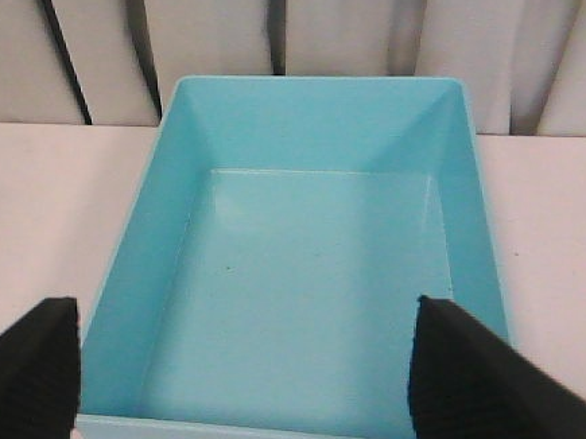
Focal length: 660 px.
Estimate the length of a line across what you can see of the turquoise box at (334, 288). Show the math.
True size ≈ 23.2 cm
Opposite edges: (112, 264), (503, 307)
Size in the image = √((503 - 112)² + (307 - 264)²) = 393 px
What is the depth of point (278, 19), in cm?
58.3
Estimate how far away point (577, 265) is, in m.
0.51
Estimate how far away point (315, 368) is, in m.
0.46
